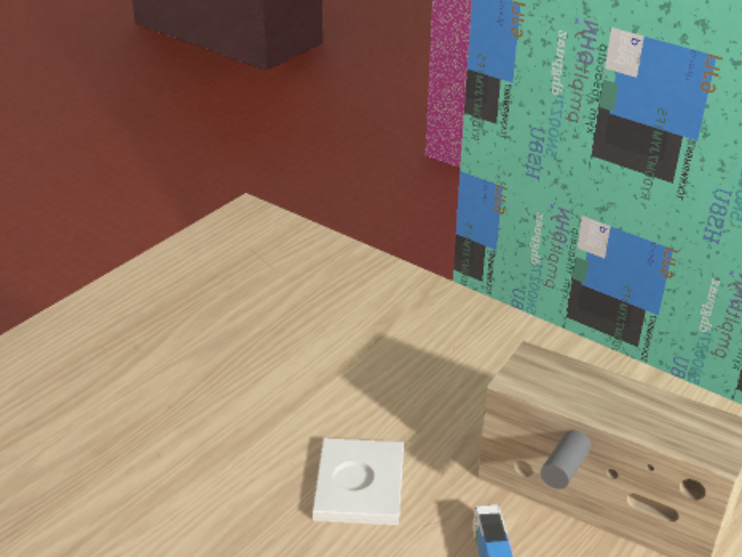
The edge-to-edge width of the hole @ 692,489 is 0.6 in.
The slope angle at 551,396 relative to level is 0 deg.
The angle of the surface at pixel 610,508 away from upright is 0 deg.
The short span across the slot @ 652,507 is 0.4 in.
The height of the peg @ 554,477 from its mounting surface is 1.3 in.
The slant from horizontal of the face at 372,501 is 0 deg.
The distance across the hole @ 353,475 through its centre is 1.0 in.
